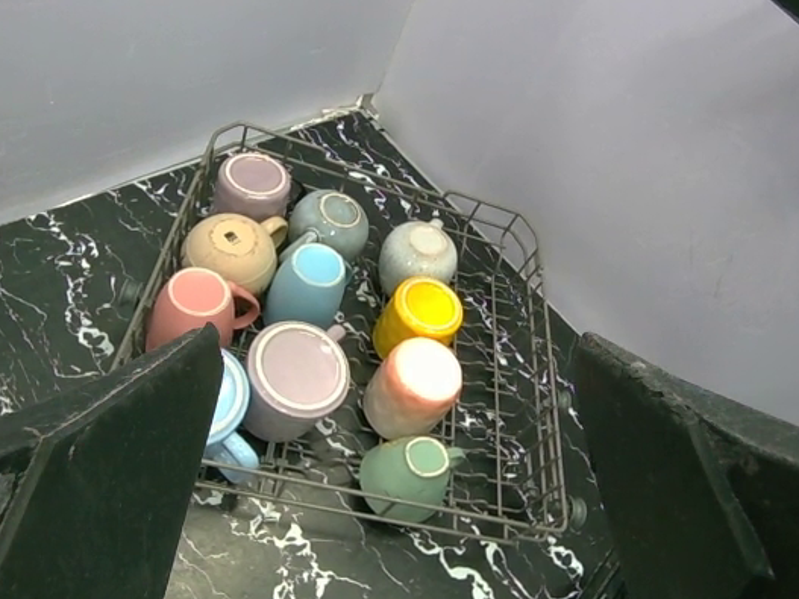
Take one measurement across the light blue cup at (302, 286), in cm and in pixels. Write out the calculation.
Actual span: about 7.5 cm
Edge pixels: (274, 277), (342, 300)
Span in the image = sqrt((342 - 274)^2 + (300 - 277)^2) = 72 px
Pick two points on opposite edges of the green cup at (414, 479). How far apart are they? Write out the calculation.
Actual span: about 8.7 cm
Edge pixels: (365, 455), (445, 495)
Span in the image = sqrt((445 - 365)^2 + (495 - 455)^2) = 89 px
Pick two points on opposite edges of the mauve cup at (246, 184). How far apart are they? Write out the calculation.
Actual span: about 8.3 cm
Edge pixels: (216, 179), (290, 192)
Span in the image = sqrt((290 - 216)^2 + (192 - 179)^2) = 75 px
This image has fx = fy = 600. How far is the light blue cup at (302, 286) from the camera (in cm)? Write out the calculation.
Depth = focal length * actual span / span in the image = 600 * 7.5 / 72 = 62.5 cm
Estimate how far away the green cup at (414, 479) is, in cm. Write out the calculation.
Depth = focal length * actual span / span in the image = 600 * 8.7 / 89 = 58.7 cm
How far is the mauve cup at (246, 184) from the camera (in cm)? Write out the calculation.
Depth = focal length * actual span / span in the image = 600 * 8.3 / 75 = 66.4 cm
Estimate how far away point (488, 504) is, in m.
0.655
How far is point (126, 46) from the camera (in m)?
0.634
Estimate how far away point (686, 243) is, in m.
0.735
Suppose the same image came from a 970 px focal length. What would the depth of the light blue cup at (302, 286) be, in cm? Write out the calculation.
Depth = focal length * actual span / span in the image = 970 * 7.5 / 72 = 101.0 cm
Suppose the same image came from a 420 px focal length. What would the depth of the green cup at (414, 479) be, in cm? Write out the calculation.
Depth = focal length * actual span / span in the image = 420 * 8.7 / 89 = 41.1 cm
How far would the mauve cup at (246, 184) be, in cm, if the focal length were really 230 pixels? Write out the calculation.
Depth = focal length * actual span / span in the image = 230 * 8.3 / 75 = 25.5 cm
